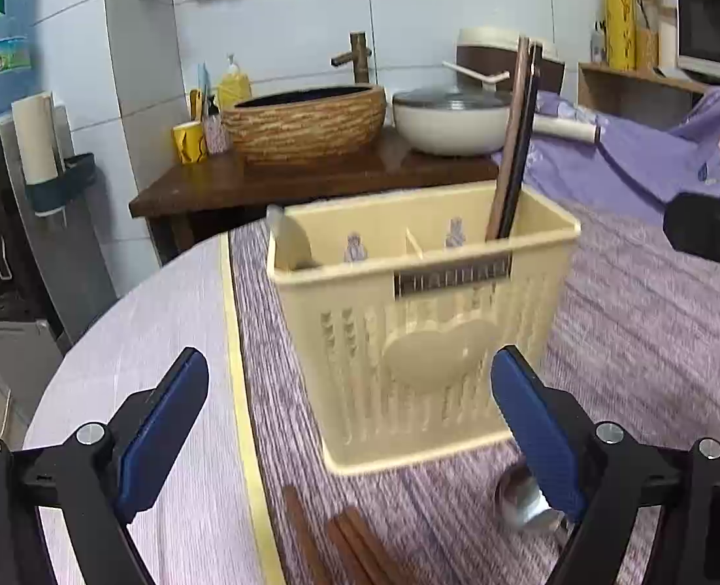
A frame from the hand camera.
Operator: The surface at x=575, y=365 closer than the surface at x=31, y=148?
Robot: yes
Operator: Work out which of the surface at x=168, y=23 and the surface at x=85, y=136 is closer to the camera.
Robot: the surface at x=85, y=136
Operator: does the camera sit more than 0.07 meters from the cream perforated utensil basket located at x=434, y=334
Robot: yes
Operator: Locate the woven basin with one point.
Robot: x=306, y=131
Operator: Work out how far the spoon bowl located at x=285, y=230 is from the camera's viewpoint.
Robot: 0.19 meters
